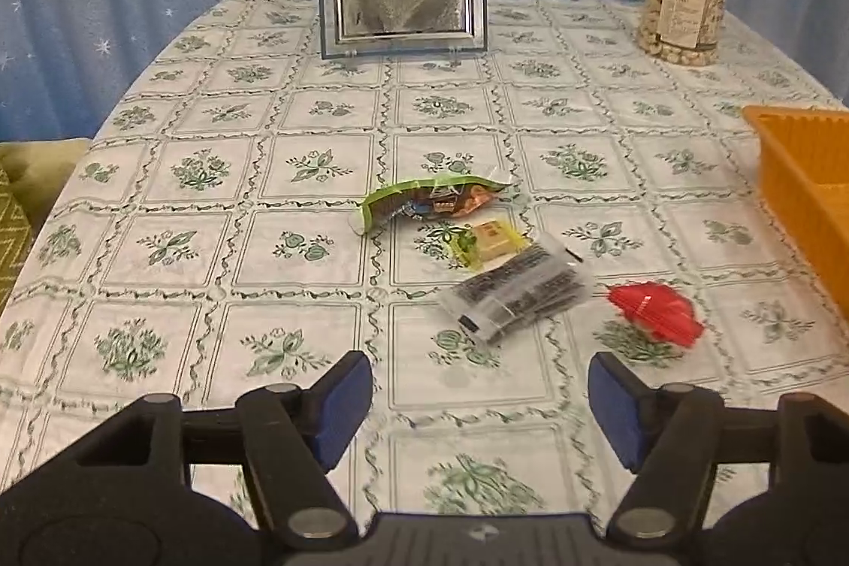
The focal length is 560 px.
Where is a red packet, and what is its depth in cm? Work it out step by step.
Location: (655, 313)
Edges: (641, 330), (672, 289)
Apparent size = sqrt((672 - 641)^2 + (330 - 289)^2) = 51 px
Actual size: about 2.7 cm
Distance from the camera = focal length * actual size / apparent size = 560 * 2.7 / 51 = 29.6 cm
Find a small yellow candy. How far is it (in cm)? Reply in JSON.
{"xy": [490, 241], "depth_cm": 35.6}
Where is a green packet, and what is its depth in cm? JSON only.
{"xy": [426, 200], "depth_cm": 36.7}
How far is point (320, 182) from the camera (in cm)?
40.9
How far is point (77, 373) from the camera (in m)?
0.261
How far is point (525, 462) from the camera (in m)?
0.254
